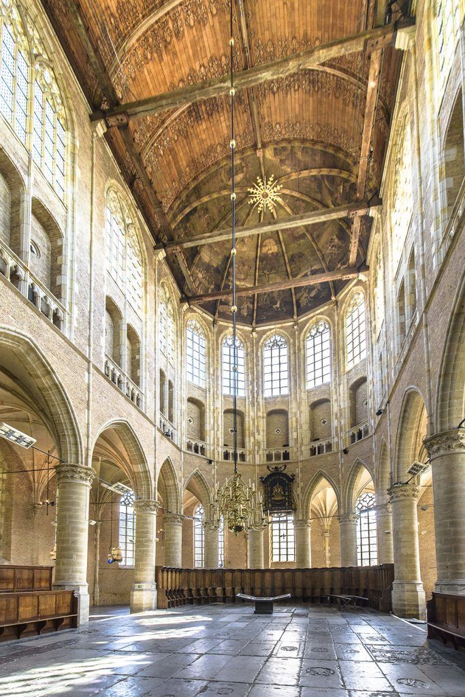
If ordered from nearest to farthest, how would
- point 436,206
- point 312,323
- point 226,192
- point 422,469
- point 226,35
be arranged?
point 436,206 < point 422,469 < point 226,35 < point 226,192 < point 312,323

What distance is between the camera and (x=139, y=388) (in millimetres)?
24812

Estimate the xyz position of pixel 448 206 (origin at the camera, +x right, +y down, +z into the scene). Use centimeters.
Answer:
(524, -344, 1464)

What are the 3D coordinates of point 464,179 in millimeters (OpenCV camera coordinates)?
(4797, -3496, 12469)

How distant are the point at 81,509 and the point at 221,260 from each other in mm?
21676

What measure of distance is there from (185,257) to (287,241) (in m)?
6.59

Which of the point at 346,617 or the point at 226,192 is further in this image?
the point at 226,192

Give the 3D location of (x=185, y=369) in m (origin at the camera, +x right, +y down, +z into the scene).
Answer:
(-2.61, 1.15, 33.53)

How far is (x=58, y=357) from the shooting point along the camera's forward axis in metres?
16.9

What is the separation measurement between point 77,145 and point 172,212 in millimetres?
9910

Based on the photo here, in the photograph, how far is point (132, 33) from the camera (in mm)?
21219

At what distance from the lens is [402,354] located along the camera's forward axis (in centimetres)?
2022

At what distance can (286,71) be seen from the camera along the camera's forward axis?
66.8 ft

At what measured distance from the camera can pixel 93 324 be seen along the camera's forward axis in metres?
19.8

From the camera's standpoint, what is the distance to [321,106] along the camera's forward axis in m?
26.9

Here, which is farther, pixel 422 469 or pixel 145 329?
pixel 145 329

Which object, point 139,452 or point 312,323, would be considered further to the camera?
point 312,323

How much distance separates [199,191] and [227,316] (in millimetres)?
9318

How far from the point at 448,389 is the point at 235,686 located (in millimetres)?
8562

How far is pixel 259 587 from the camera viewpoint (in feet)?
96.5

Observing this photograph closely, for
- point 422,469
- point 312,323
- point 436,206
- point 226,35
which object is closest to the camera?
point 436,206

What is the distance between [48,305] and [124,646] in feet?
29.6

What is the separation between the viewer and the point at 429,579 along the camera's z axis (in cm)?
3206
